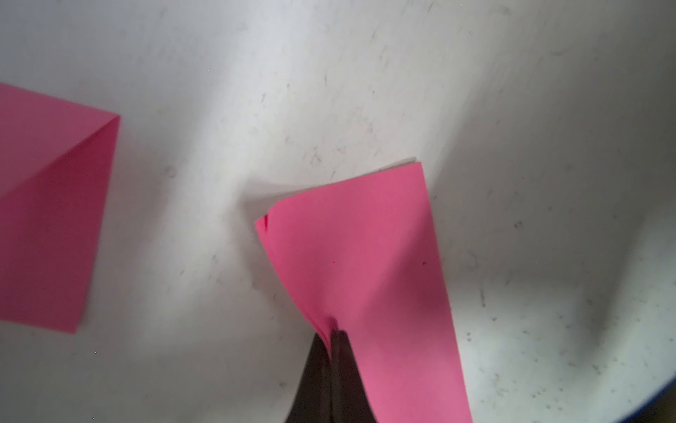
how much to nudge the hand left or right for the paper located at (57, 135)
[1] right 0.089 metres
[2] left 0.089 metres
2
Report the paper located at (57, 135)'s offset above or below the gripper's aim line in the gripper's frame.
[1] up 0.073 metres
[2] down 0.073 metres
1
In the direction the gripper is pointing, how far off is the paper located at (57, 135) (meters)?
0.015 metres.
